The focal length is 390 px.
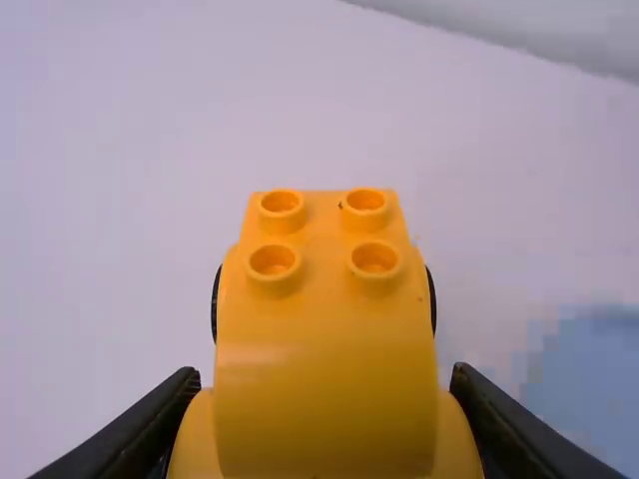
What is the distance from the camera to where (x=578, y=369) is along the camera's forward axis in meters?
0.179

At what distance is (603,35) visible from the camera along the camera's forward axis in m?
0.279

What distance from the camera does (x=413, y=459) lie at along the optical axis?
0.064 meters

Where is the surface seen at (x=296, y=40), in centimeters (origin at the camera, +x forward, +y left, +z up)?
(28.7, 1.8, 15.0)

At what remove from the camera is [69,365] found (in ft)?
0.618

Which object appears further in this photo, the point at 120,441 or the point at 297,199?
the point at 297,199

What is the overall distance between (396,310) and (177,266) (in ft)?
0.554

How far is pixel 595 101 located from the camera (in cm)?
25.5

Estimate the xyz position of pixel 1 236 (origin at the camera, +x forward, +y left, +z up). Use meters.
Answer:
(0.220, 0.182, 0.005)

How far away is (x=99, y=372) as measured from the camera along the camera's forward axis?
18.7 cm

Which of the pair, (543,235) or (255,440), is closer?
(255,440)

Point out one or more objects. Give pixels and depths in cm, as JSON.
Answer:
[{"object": "yellow car", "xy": [324, 349], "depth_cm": 6.4}]

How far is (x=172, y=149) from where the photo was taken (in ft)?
0.802

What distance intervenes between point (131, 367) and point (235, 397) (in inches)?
5.95

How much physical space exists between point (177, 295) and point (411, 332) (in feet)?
0.540

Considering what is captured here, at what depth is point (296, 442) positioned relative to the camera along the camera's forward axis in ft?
0.209

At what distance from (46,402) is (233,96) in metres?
0.204

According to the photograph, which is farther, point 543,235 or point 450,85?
point 450,85
